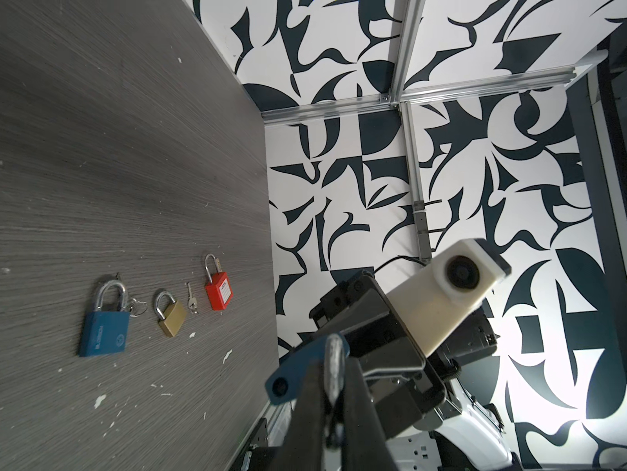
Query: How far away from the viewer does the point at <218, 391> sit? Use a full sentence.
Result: In camera coordinates, the point at <218, 391> has a depth of 17.4 in.
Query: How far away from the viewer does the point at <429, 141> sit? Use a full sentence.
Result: In camera coordinates, the point at <429, 141> has a depth of 30.9 in.
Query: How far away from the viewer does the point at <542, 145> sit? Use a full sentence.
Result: In camera coordinates, the point at <542, 145> has a depth of 28.8 in.
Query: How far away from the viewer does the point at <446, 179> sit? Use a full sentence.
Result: In camera coordinates, the point at <446, 179> has a depth of 30.3 in.
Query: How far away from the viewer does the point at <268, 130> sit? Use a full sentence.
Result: In camera coordinates, the point at <268, 130> has a depth of 34.4 in.
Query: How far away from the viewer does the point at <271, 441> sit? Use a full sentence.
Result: In camera coordinates, the point at <271, 441> has a depth of 24.6 in.
